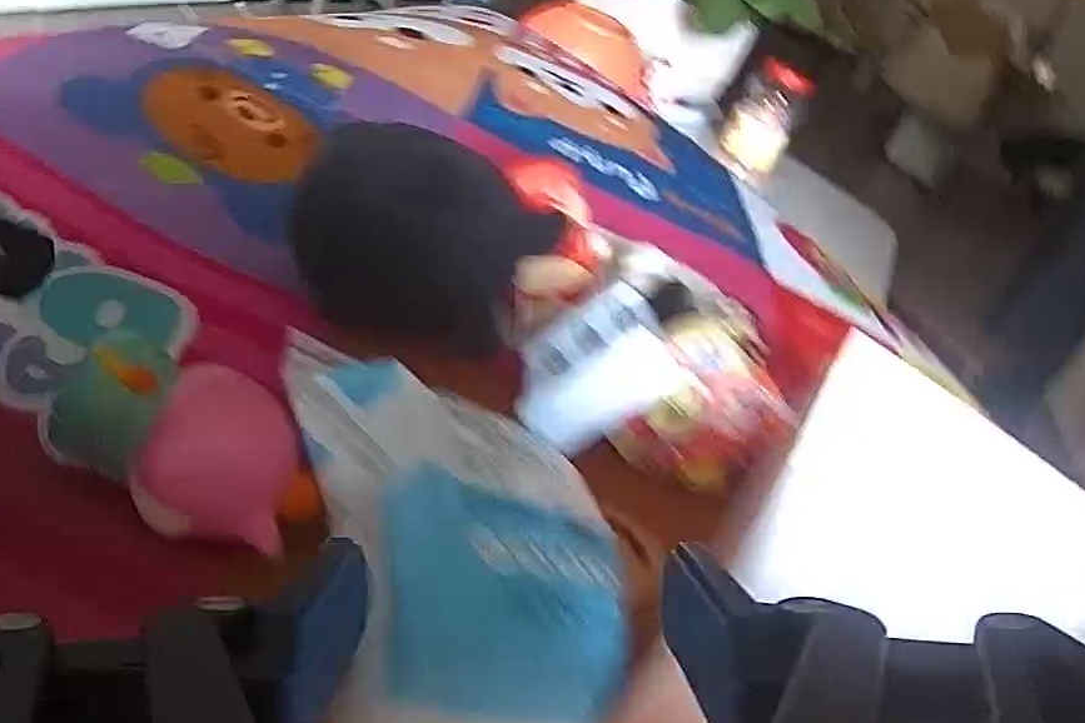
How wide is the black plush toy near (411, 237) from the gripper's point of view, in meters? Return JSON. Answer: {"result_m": 0.081}
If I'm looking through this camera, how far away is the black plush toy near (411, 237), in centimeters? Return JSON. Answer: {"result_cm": 30.4}
